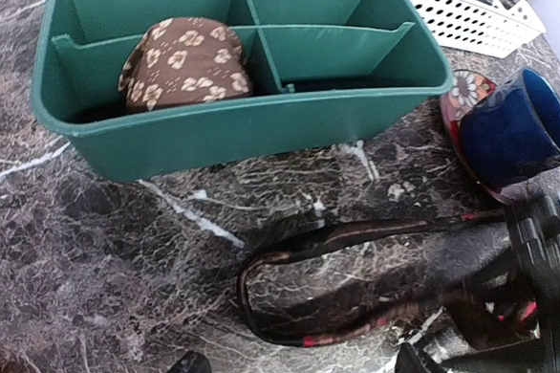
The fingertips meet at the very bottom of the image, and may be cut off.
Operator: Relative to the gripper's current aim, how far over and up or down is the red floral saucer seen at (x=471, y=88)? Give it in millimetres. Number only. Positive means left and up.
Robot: (-188, 64)
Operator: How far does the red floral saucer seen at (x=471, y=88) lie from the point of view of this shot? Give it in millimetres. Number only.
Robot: 314
